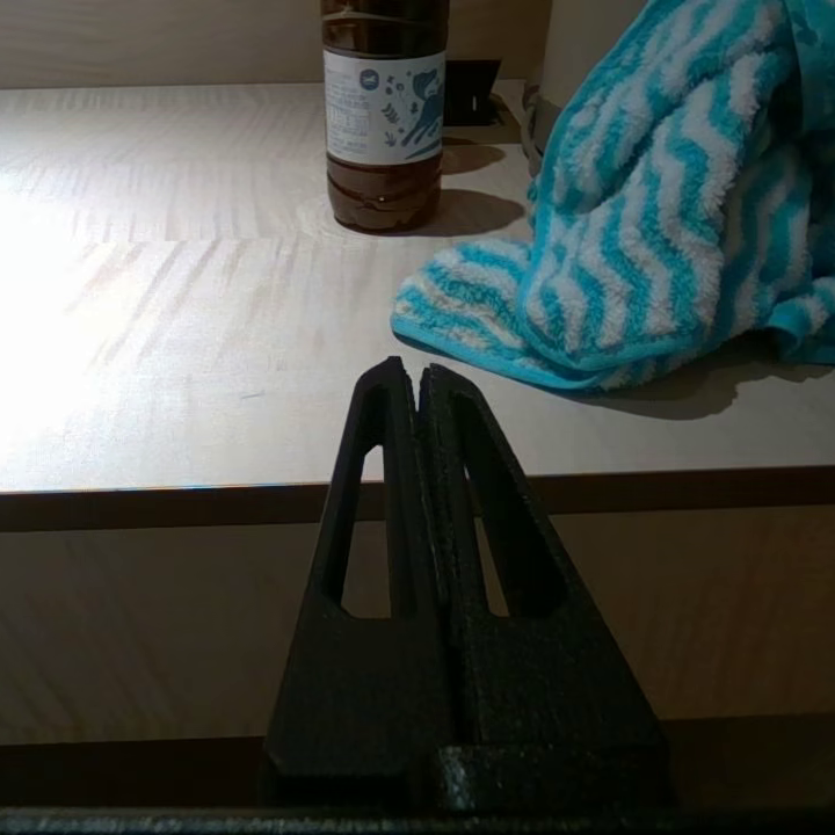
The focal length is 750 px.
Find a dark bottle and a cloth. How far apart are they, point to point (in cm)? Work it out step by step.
Dark bottle: pixel (387, 125), depth ≈ 38.7 cm
Cloth: pixel (748, 154), depth ≈ 28.9 cm
Gap in the image plane ≈ 14.6 cm
Depth gap = 38.7 - 28.9 = 9.8 cm
Distance = √(gap in the image plane² + depth gap²) = √(14.6² + 9.8²) = 17.6 cm
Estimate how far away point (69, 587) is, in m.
0.289
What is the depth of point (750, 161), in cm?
29.1
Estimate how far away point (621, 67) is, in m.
0.327
